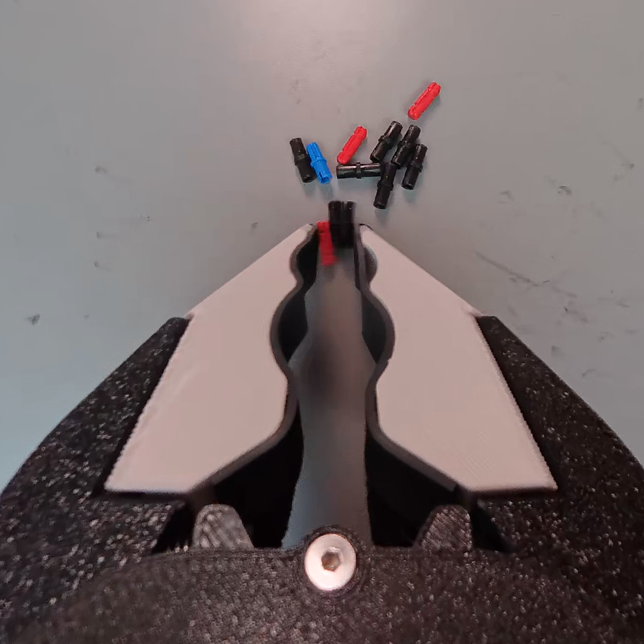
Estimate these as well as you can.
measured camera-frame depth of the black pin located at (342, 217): 15 cm.
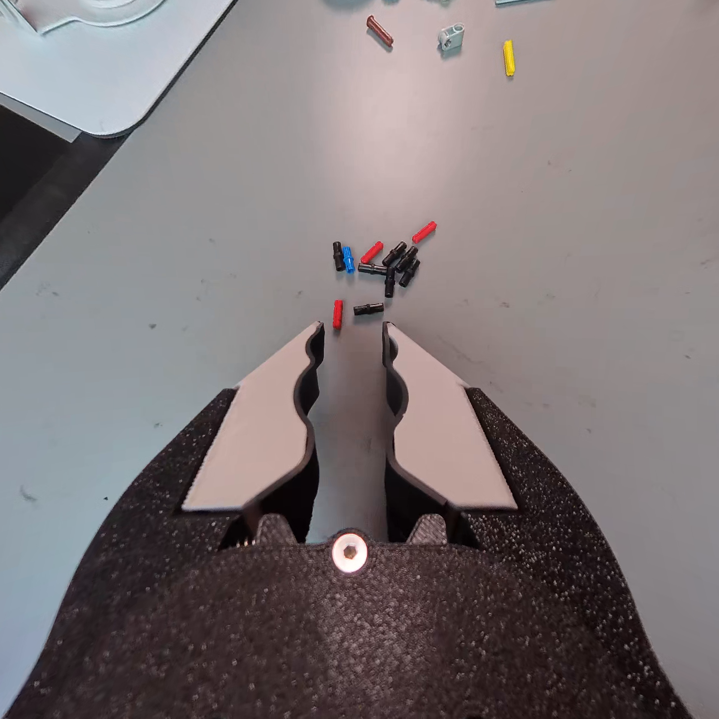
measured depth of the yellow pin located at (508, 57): 19 cm.
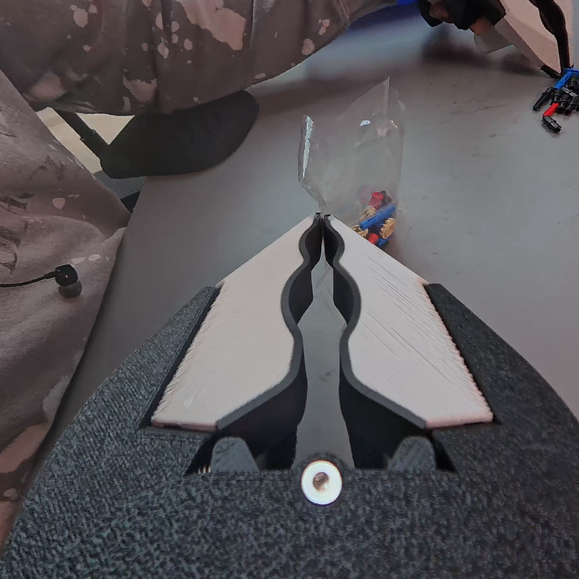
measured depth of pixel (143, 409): 7 cm.
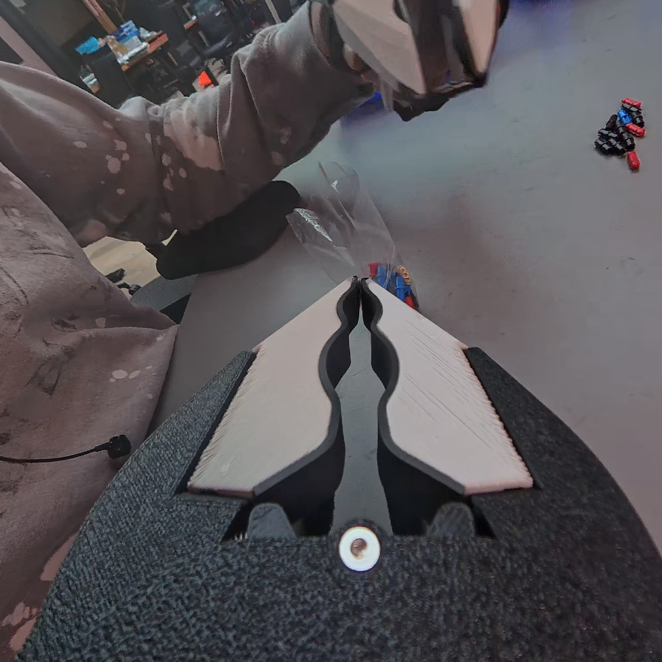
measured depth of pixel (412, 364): 9 cm.
